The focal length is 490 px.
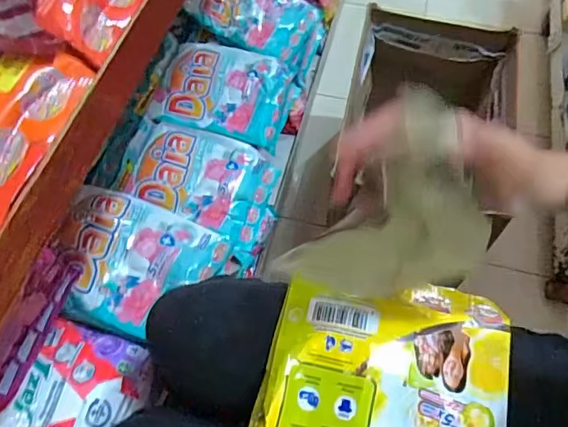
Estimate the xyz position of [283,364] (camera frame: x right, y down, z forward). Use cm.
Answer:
(-0.1, 10.8, 35.2)

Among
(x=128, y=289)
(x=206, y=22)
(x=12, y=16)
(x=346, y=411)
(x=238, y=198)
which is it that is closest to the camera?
(x=12, y=16)

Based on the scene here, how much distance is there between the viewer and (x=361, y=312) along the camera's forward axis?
1.203 feet

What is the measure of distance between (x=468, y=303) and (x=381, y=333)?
0.093 metres

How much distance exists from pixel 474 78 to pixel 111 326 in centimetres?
93.3

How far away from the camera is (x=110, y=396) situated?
47.5 centimetres

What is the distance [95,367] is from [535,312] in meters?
0.917

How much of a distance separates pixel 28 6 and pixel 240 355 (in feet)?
1.005

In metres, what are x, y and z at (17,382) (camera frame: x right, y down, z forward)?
(-0.260, 0.165, 0.481)

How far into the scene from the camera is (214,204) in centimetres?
64.7

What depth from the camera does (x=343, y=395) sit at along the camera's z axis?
0.338m

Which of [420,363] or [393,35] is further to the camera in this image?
[393,35]

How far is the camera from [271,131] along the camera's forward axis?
2.260 ft

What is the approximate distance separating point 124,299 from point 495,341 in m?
0.371

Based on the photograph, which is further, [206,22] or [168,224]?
[206,22]

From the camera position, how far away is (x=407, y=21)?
3.290ft

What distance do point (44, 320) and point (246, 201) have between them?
27.6 centimetres

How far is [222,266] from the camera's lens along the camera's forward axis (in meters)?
0.573

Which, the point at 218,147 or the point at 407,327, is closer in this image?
the point at 407,327

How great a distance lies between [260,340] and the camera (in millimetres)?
435

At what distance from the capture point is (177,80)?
0.732 m

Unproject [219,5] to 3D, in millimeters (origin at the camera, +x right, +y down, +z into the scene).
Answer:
(-103, -330, 783)

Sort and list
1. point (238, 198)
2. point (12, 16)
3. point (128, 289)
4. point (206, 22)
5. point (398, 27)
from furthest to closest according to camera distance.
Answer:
point (398, 27) → point (206, 22) → point (238, 198) → point (128, 289) → point (12, 16)
